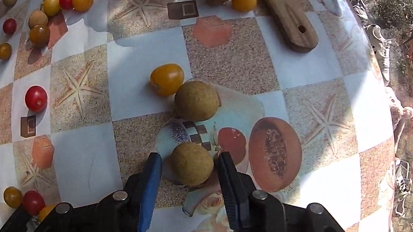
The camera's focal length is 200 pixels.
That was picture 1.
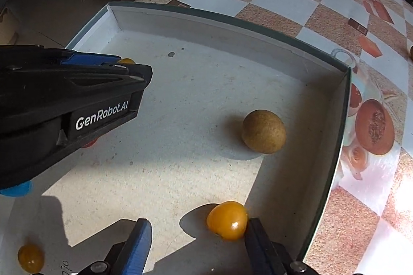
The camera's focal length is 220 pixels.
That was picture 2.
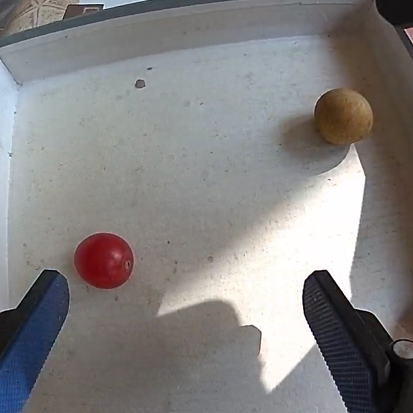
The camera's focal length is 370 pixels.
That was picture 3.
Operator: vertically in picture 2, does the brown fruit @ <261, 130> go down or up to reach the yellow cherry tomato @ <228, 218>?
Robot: down
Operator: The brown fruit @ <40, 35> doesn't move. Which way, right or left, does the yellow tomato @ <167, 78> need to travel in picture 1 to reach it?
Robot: left
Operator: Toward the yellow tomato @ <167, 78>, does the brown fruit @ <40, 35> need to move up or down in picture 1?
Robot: down
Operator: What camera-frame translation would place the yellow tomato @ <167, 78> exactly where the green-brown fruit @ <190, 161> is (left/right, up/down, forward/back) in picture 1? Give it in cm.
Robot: right: 1.4 cm, down: 4.9 cm and back: 1.3 cm
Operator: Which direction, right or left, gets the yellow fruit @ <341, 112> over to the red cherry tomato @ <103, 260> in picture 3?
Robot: left
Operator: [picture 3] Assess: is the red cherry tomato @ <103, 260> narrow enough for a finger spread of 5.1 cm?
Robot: yes
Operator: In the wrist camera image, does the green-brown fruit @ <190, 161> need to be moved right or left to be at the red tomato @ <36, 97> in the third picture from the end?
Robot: left
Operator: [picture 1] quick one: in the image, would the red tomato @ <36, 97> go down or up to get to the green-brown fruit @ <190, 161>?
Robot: down
